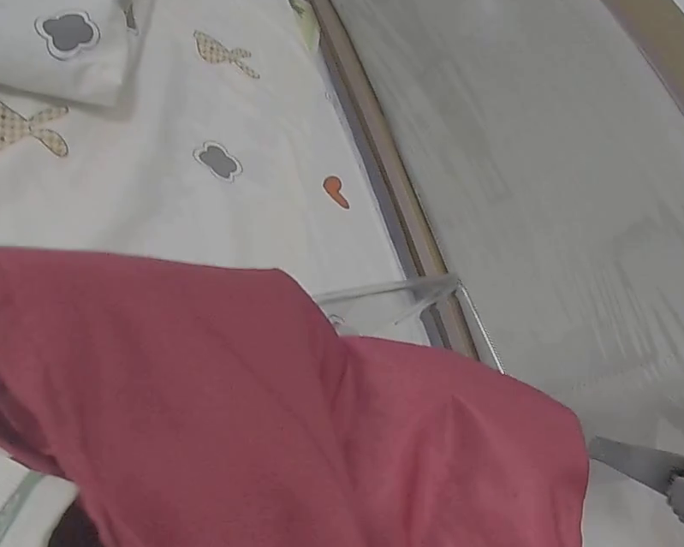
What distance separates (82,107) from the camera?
343 mm

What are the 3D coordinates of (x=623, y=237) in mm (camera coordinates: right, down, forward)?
(262, -48, 384)

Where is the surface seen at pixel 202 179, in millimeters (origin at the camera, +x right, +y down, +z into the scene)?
(-119, -84, 392)

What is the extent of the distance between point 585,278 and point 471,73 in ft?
0.937

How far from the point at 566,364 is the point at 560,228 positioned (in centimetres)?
13.9

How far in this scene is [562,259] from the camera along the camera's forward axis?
16.68 inches

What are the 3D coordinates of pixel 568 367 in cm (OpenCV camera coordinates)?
(22.4, 8.4, 40.1)

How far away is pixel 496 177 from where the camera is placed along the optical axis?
0.488 meters

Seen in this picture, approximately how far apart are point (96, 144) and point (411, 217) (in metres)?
0.354

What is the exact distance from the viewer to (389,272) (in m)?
0.509

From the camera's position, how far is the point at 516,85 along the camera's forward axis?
485 mm

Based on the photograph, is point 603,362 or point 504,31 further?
point 504,31

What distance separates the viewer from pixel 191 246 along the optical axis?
344 millimetres

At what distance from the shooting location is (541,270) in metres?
0.438

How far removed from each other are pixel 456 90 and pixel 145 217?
0.391 meters

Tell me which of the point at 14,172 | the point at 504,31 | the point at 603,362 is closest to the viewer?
the point at 14,172

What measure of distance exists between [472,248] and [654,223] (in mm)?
195

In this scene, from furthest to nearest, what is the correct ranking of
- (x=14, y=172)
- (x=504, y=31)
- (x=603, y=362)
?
1. (x=504, y=31)
2. (x=603, y=362)
3. (x=14, y=172)

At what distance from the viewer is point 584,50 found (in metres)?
0.435

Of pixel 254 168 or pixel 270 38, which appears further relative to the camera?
pixel 270 38

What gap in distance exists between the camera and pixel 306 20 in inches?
28.65

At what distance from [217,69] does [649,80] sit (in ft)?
1.441

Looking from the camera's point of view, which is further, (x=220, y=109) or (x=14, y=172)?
(x=220, y=109)
